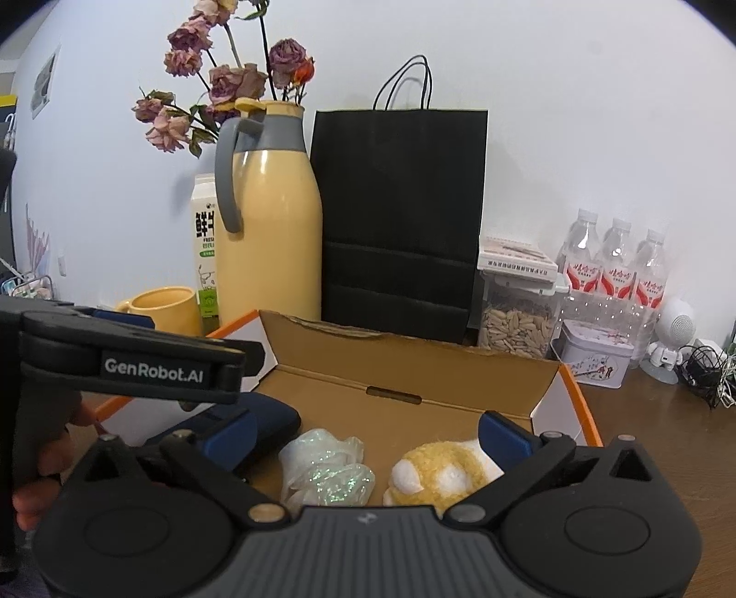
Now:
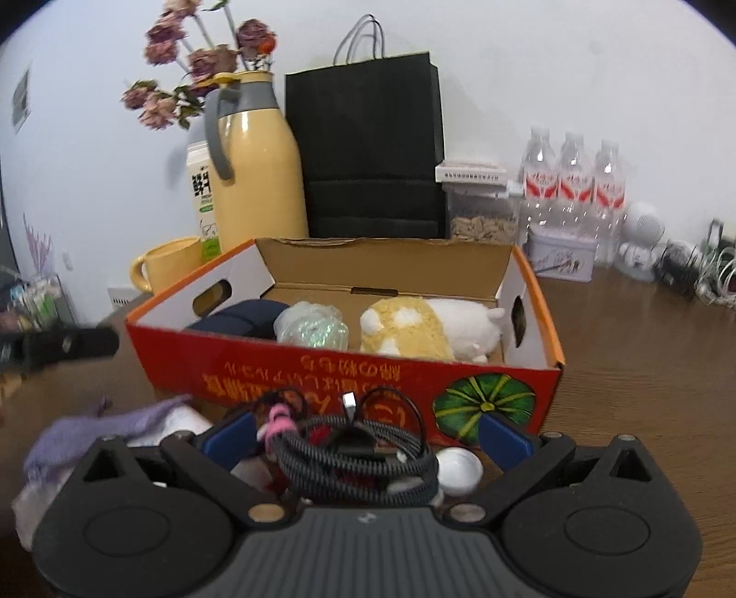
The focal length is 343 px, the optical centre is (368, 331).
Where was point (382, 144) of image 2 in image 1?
[418, 211]
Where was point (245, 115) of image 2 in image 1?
[265, 155]
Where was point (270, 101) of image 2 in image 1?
[297, 142]
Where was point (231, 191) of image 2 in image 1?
[237, 247]
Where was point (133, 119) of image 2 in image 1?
[141, 134]
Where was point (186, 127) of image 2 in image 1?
[198, 153]
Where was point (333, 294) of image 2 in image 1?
[345, 390]
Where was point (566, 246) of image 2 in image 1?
[603, 352]
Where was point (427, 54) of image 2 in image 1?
[484, 113]
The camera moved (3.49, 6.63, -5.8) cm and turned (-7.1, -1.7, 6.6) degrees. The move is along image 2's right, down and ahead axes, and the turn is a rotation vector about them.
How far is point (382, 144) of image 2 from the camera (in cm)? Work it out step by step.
Match in image 1: (418, 211)
Lens distortion: too large to triangulate
Depth ≈ 45.7 cm
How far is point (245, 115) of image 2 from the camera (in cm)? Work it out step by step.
Match in image 1: (265, 155)
Lens distortion: too large to triangulate
Depth ≈ 37.1 cm
